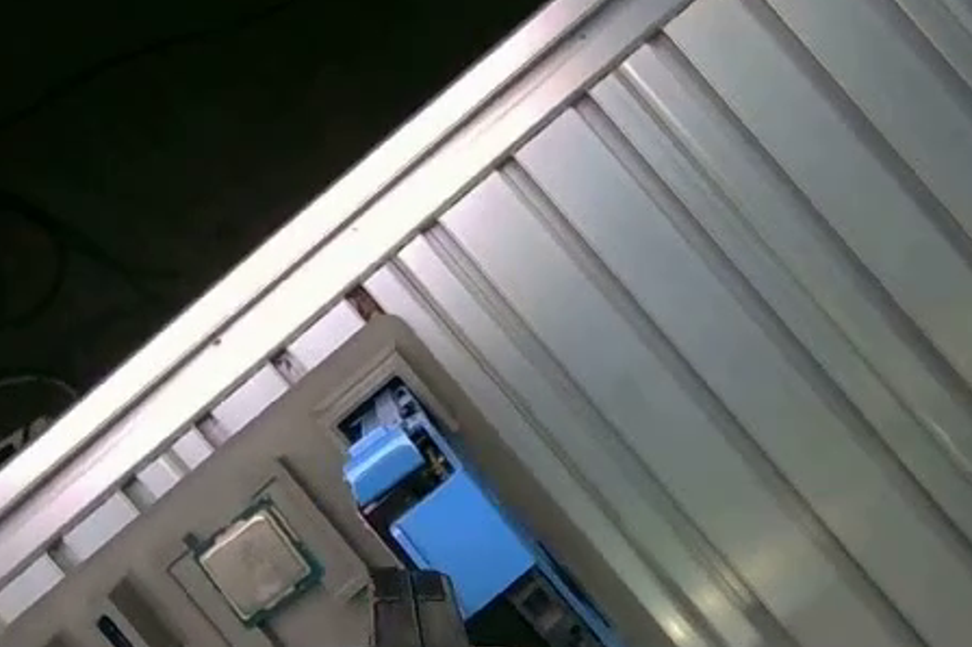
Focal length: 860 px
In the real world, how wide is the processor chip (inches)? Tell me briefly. The processor chip measures 1.4 in across.
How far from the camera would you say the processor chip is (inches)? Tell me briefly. The camera depth at the processor chip is 12.7 in.
